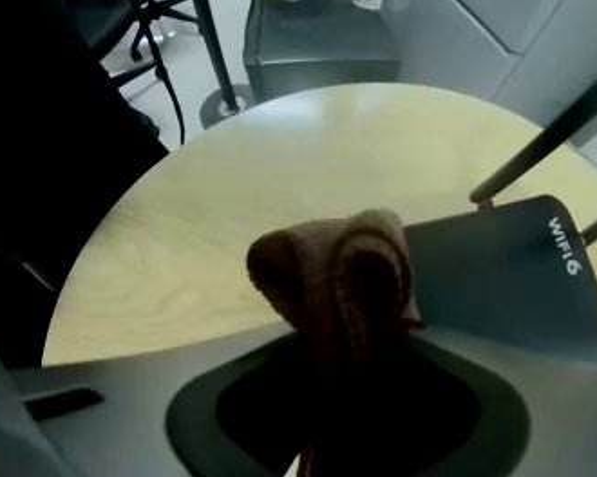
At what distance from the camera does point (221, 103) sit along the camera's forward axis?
111.6 centimetres

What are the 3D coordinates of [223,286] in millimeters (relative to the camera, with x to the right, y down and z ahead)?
(-51, 33, 189)

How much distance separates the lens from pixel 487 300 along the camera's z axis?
5.14 inches

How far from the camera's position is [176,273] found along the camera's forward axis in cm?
19.3

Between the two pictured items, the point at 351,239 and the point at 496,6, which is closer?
the point at 351,239

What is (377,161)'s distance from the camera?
8.18 inches

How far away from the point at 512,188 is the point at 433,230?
131mm

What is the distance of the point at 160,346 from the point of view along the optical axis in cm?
18.2

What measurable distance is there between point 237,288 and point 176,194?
0.089 m

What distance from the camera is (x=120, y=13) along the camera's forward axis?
70.2cm

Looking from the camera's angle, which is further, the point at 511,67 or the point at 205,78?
the point at 205,78

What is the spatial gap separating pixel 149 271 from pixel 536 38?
0.584 metres

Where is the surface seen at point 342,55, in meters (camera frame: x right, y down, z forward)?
(0.093, -0.437, 0.550)

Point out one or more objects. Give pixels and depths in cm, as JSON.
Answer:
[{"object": "brown cloth", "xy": [337, 270], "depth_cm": 8.7}]

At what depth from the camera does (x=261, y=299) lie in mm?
185

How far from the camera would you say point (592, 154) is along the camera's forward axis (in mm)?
376

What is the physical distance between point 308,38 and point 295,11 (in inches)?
5.66

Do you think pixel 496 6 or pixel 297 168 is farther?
pixel 496 6
